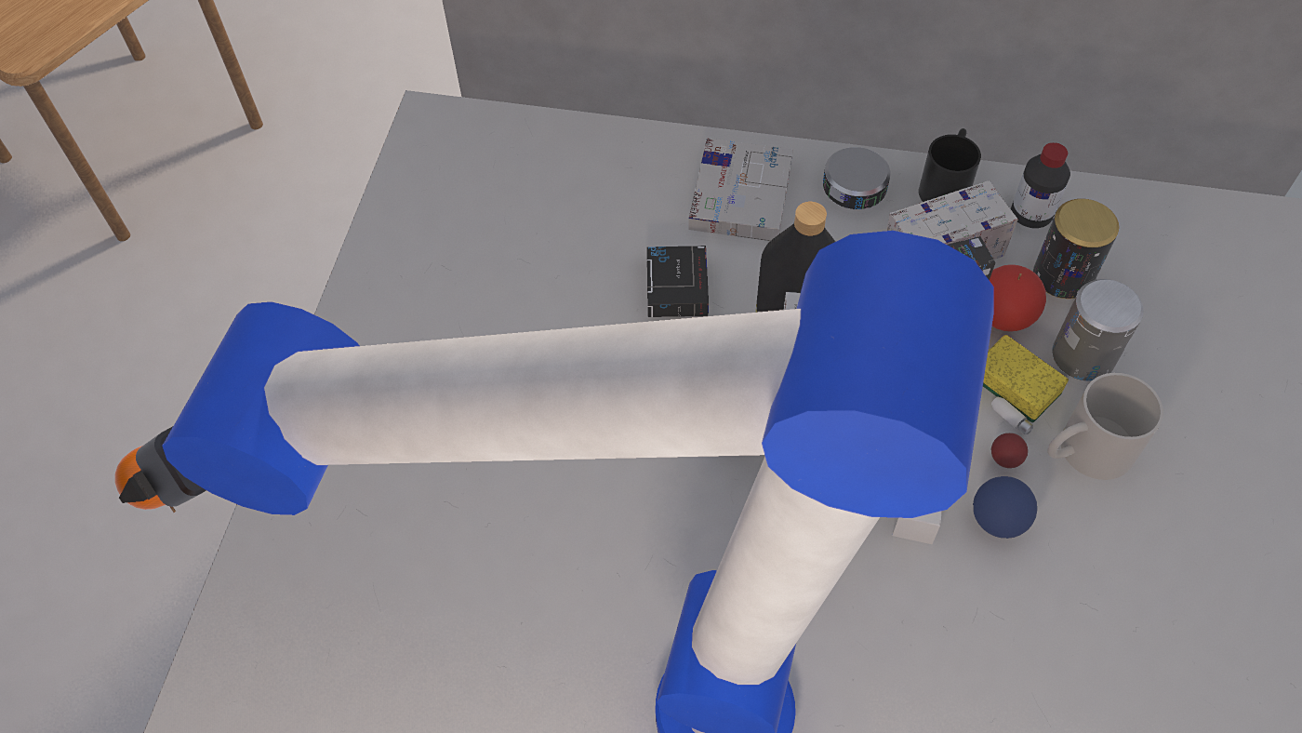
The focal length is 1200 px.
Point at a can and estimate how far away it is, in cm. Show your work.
Pixel: (1096, 329)
Edge pixels: (1073, 378), (1121, 283)
Size in pixels = √((1121 − 1073)² + (378 − 283)²) = 106 px
Actual size ≈ 12.4 cm
Distance from the camera = focal length × actual size ÷ size in pixels = 1200 × 12.4 ÷ 106 = 140.4 cm
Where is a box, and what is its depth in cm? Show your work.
Pixel: (677, 281)
Edge pixels: (647, 281), (706, 280)
Size in pixels = √((706 − 647)² + (281 − 280)²) = 59 px
Actual size ≈ 7.3 cm
Distance from the camera = focal length × actual size ÷ size in pixels = 1200 × 7.3 ÷ 59 = 148.5 cm
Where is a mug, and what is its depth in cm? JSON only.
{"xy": [949, 158], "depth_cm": 156.6}
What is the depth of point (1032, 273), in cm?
142.0
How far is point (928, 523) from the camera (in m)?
1.27
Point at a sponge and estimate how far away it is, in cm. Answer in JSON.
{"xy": [1022, 378], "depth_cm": 138.4}
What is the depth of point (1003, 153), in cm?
188.8
